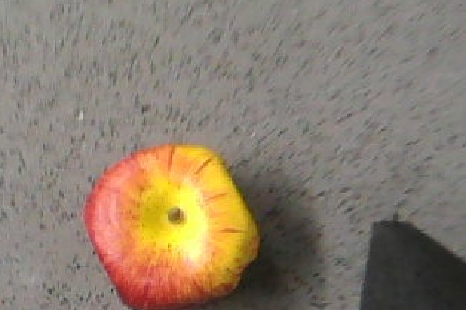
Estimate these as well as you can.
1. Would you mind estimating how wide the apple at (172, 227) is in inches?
2.3 in
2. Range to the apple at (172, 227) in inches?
10.7 in
